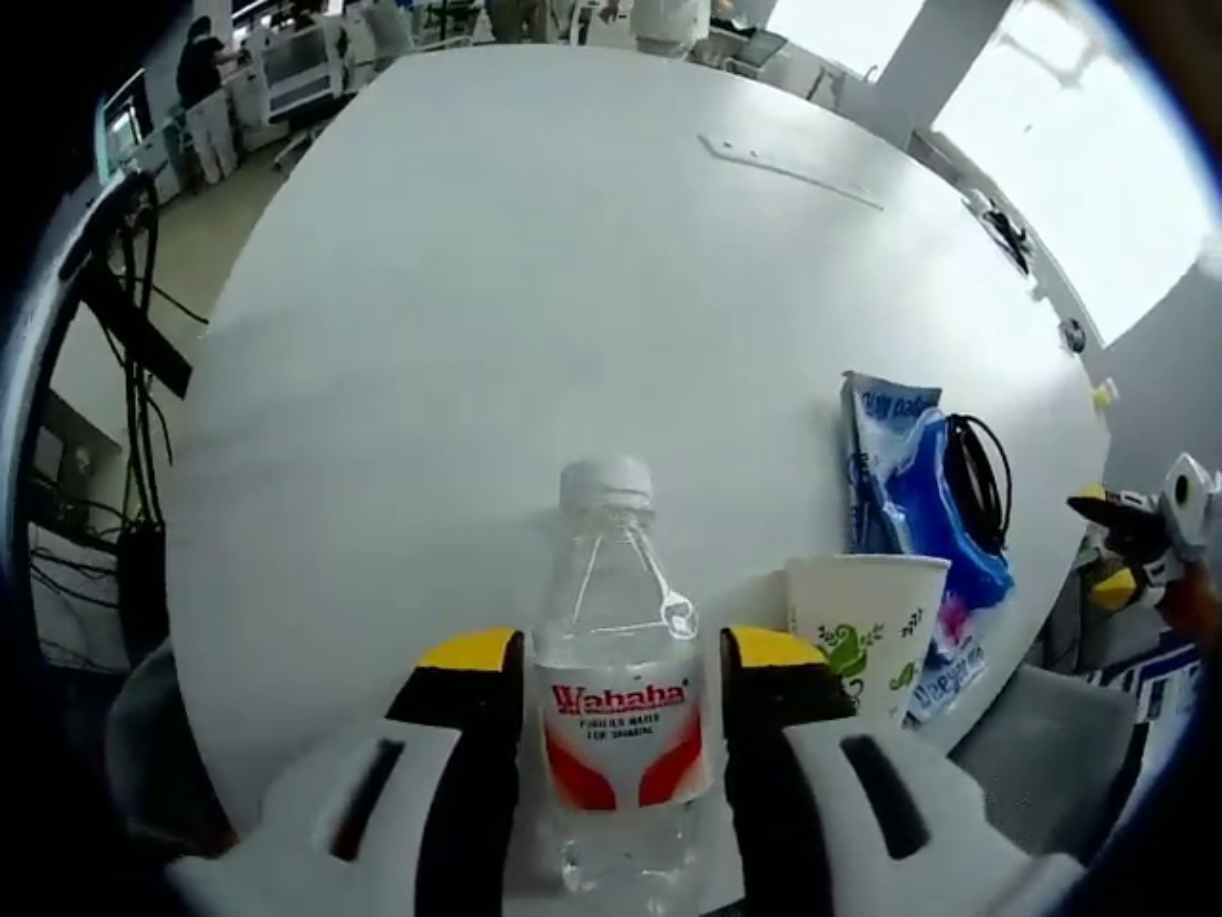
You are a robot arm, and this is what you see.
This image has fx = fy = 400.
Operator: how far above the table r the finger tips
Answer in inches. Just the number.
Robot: 1.3
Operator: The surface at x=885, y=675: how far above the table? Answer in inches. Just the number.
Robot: 2.3
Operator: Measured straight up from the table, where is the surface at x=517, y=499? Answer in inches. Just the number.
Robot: 0.0
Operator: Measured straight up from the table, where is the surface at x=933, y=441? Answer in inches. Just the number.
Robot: 1.8
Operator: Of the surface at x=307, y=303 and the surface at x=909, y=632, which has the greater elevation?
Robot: surface at x=909, y=632
